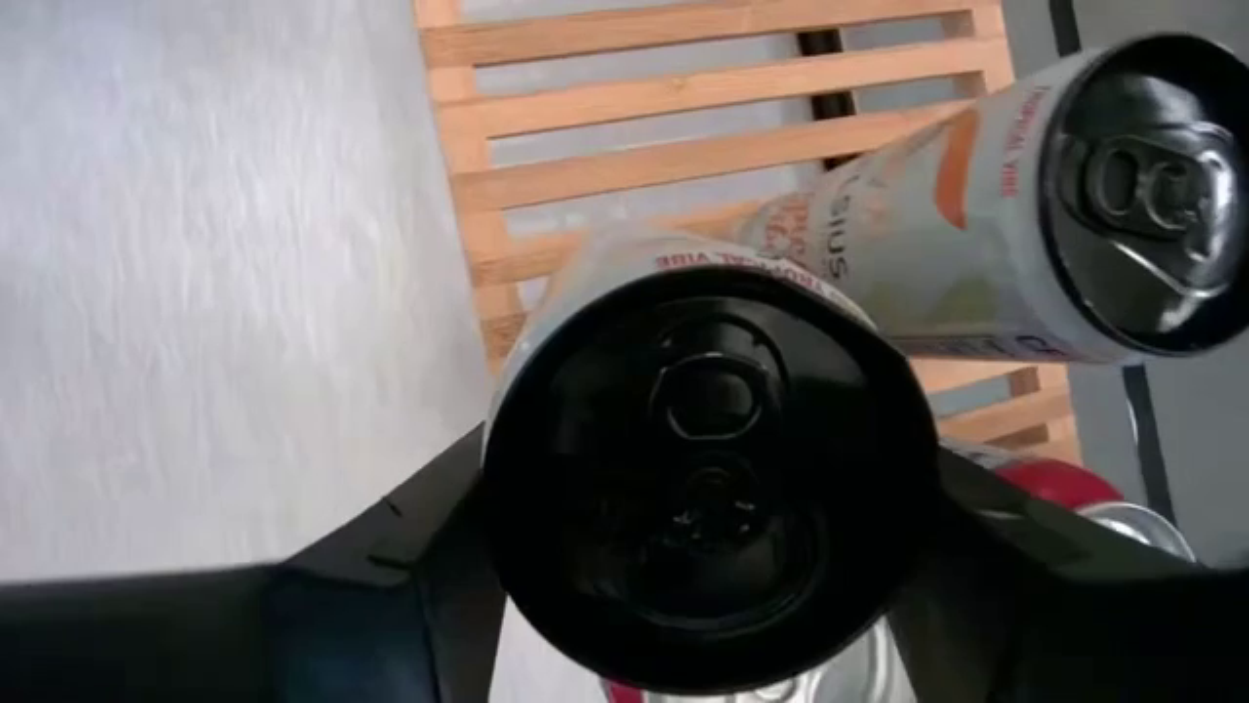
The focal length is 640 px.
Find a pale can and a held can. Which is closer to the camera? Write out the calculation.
Pale can: pixel (1056, 196), depth ≈ 10.2 cm
Held can: pixel (707, 459), depth ≈ 8.1 cm
Comparison: 8.1 < 10.2
Closer to the camera: held can
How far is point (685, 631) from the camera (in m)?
0.084
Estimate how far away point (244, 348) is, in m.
0.369
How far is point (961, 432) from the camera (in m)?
0.287
